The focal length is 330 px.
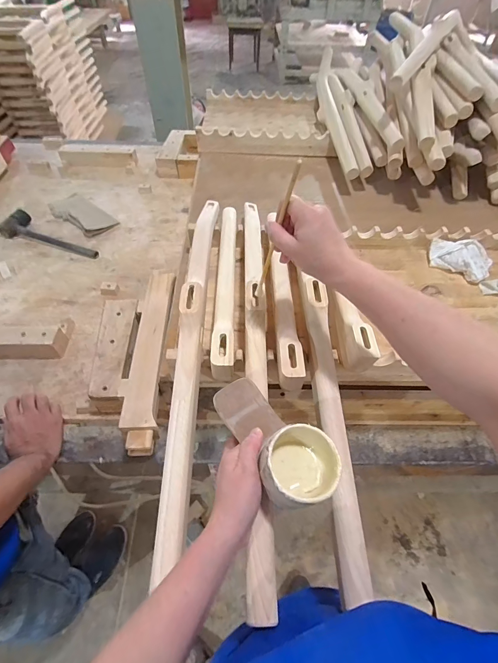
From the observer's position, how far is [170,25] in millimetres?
1525

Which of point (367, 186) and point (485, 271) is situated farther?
point (367, 186)

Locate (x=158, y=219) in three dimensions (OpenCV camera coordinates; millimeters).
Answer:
(-302, -374, 1094)

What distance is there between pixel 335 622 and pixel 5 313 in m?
0.93

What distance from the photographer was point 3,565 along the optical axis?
488 mm

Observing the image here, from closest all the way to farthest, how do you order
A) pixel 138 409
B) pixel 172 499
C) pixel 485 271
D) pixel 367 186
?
pixel 172 499 → pixel 138 409 → pixel 485 271 → pixel 367 186

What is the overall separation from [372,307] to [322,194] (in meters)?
0.70

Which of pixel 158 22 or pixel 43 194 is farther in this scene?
pixel 158 22

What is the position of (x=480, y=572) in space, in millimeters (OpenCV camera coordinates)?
(795, 829, 1122)

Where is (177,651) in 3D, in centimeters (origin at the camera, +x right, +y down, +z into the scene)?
(-5.8, 26.1, 26.6)

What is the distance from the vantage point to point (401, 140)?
817mm

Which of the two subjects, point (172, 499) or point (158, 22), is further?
point (158, 22)

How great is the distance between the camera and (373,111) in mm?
961

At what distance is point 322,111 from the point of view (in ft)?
3.60

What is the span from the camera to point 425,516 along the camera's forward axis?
124.5 centimetres

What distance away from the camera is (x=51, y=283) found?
0.91 metres

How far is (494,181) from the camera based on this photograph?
34.52 inches

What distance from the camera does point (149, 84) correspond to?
1.70m

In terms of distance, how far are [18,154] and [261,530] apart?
1.60 meters

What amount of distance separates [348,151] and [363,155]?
1.76 inches

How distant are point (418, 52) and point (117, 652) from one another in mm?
1235

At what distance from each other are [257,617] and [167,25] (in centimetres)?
212.5

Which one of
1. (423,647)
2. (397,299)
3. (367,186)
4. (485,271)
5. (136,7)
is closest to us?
(423,647)
